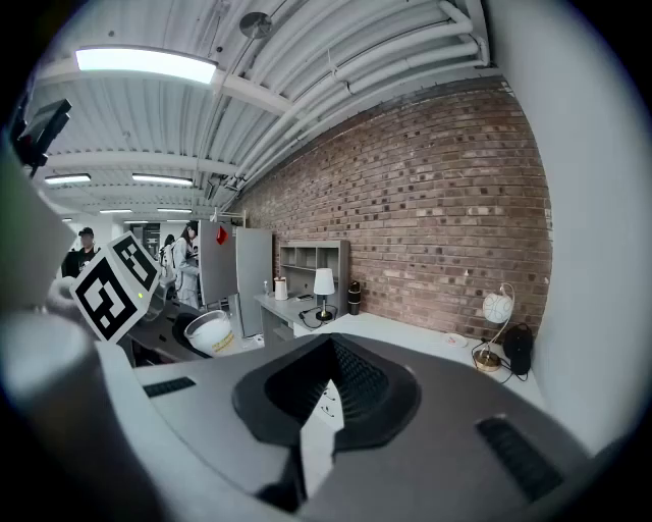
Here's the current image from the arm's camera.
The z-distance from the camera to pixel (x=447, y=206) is 77.0 cm.
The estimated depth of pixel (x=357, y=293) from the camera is 111.8 cm.
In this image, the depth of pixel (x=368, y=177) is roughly 112.1 cm.
